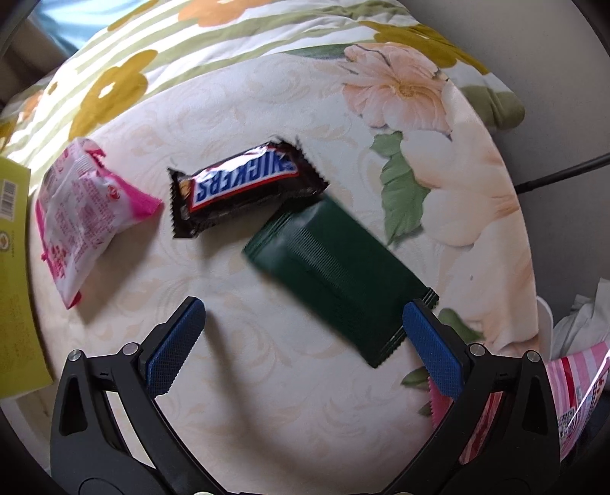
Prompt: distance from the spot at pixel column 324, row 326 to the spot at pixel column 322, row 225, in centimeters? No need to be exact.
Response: Looks like 5cm.

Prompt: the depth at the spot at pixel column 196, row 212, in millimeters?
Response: Estimated at 104mm.

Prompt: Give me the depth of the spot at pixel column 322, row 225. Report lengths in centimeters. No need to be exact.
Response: About 11cm from the camera.

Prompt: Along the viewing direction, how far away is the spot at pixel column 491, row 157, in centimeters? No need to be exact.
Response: 11cm from the camera.

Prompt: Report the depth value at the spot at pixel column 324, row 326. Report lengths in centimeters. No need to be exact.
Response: I'd say 11cm.

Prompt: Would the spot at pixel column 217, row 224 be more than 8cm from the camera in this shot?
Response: Yes.

